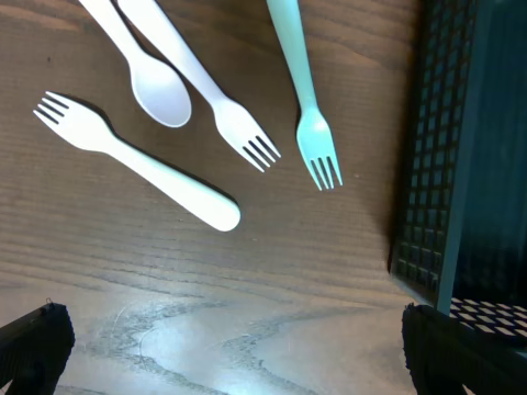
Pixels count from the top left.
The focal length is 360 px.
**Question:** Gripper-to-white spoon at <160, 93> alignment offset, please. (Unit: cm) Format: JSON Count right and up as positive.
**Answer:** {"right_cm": -4.9, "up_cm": 2.8}

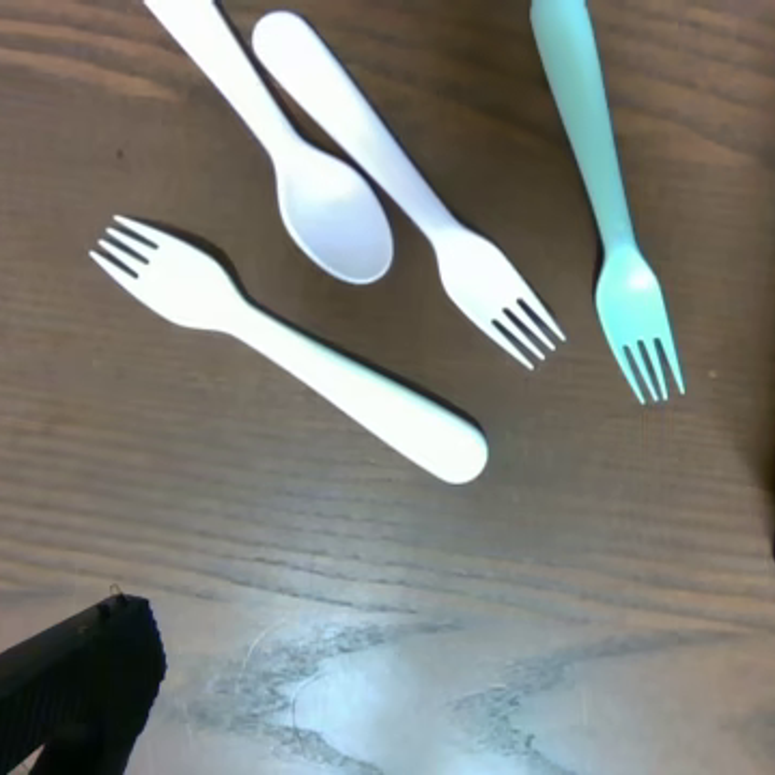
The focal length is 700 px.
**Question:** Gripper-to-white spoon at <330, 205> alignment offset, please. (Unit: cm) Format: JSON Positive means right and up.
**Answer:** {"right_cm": -5.2, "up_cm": 2.0}

